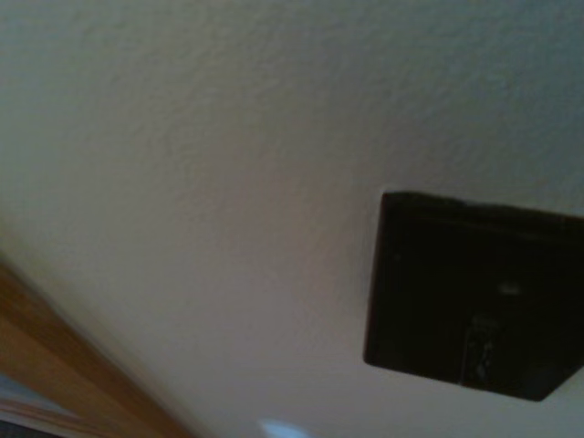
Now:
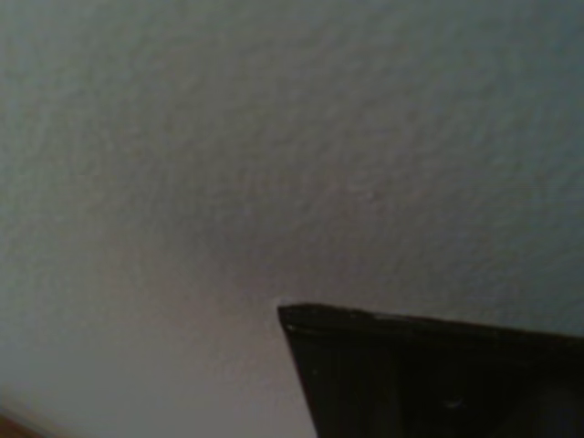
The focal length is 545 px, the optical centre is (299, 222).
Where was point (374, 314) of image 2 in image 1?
[464, 203]
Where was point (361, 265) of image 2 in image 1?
[471, 152]
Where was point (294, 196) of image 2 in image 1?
[437, 84]
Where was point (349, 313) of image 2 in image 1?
[442, 202]
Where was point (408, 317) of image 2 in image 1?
[494, 205]
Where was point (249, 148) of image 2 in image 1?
[415, 38]
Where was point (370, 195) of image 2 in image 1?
[503, 84]
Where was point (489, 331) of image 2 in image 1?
[560, 219]
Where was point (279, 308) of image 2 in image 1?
[384, 195]
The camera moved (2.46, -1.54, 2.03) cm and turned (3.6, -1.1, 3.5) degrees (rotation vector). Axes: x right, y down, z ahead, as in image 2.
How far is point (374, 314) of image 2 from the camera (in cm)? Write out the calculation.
In image 1: (464, 203)
Lens distortion: small
With the camera's turn undone = (464, 203) rotated by (-3.6, 1.1, -3.5) degrees = (475, 227)
Disparity in x = 475 - 374 = 101 px
Pixels from centre = 475 - 299 = 176 px
Depth = (focal length * move right - pixels from centre * move ahead) / disparity = (545 * 2.46 - 176 * 2.03) / 101 = (1340.7 - 357.28) / 101 = 983.42 / 101 = 9.7 cm
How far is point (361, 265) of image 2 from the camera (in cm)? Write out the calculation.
In image 1: (471, 152)
Lens distortion: small
With the camera's turn undone = (471, 152) rotated by (-3.6, 1.1, -3.5) degrees = (478, 176)
Disparity in x = 478 - 361 = 117 px
Pixels from centre = 478 - 299 = 179 px
Depth = (focal length * move right - pixels from centre * move ahead) / disparity = (545 * 2.46 - 179 * 2.03) / 117 = (1340.7 - 363.37) / 117 = 977.33 / 117 = 8.4 cm
